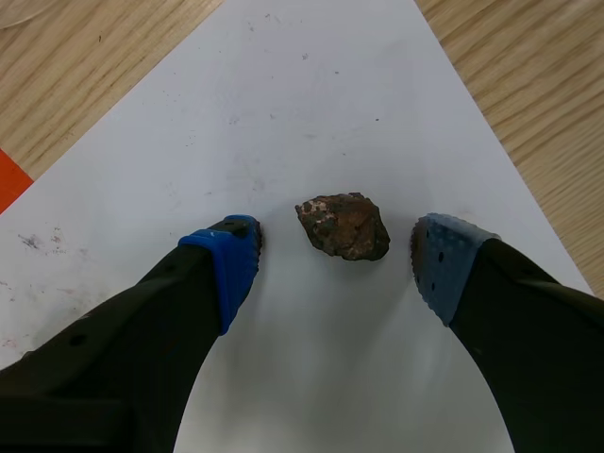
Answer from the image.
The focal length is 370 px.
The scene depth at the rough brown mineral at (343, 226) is 9.7cm.
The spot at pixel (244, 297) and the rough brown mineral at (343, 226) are 4.6cm apart.
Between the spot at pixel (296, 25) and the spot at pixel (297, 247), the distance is 6.3cm.
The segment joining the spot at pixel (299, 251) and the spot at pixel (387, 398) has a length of 6.7cm.
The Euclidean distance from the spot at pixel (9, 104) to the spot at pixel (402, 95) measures 11.1cm.
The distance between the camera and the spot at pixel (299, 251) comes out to 11.8cm.
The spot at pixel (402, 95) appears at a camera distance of 10.4cm.
